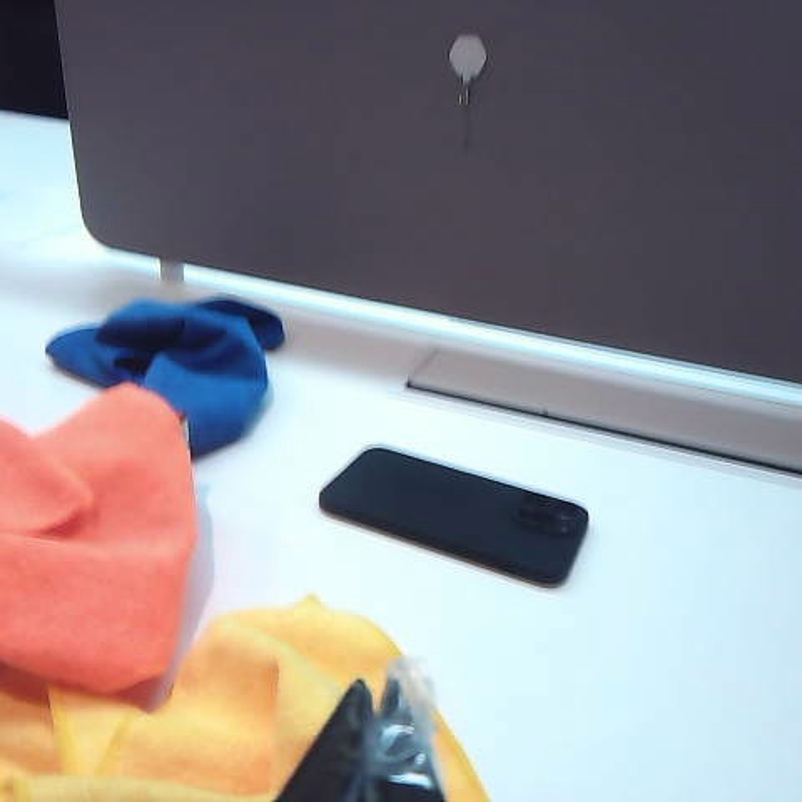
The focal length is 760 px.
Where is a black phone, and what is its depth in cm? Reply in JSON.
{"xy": [520, 533], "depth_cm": 46.1}
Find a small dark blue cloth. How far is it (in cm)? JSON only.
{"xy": [194, 355], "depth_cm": 59.0}
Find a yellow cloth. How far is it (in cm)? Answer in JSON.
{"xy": [264, 677], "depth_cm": 30.7}
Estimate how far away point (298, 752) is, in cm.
27.1
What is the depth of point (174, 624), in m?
0.349
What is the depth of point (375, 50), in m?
0.656
